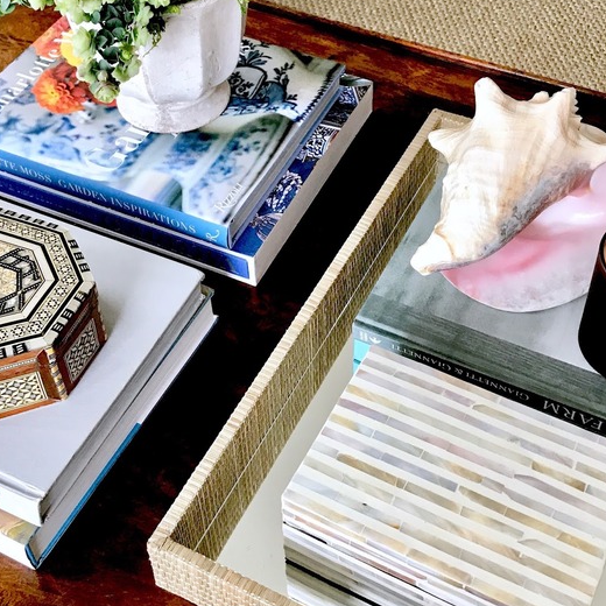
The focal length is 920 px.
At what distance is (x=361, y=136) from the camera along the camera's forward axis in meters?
0.77

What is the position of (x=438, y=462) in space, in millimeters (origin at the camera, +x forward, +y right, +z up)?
(497, 73, -85)

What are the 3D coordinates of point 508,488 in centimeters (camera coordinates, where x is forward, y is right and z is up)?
(49, 11, -10)

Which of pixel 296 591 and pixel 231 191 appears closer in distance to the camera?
pixel 296 591

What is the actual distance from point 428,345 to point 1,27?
0.56 metres

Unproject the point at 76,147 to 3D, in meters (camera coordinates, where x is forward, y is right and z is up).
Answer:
(0.69, -0.17, 0.12)

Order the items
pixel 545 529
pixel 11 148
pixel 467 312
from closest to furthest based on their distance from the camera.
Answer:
pixel 545 529
pixel 467 312
pixel 11 148

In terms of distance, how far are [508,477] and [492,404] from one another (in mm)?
45

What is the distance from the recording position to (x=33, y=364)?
511 mm

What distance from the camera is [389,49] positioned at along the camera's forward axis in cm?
86

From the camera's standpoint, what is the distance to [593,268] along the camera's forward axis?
1.82 ft

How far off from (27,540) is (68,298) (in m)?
0.14

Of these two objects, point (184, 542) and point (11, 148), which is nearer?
point (184, 542)

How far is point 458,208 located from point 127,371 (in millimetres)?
222

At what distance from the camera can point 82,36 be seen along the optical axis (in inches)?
21.4

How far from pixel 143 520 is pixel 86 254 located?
182 millimetres

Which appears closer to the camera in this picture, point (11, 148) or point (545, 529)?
point (545, 529)

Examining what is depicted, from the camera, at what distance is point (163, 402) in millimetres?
611

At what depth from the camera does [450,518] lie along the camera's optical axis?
1.56 ft

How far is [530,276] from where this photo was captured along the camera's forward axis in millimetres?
575

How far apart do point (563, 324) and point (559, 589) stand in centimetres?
17

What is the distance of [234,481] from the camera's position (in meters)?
0.55

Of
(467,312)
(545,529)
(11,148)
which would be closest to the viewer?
(545,529)
